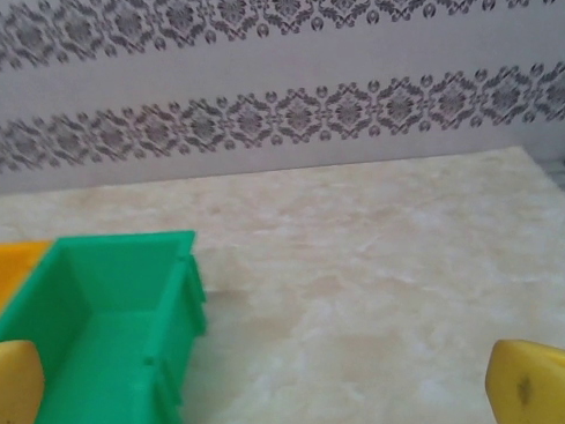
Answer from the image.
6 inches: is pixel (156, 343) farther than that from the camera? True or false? true
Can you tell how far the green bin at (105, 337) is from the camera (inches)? 14.7
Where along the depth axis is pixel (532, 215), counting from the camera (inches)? 17.8
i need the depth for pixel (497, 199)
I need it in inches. 18.9
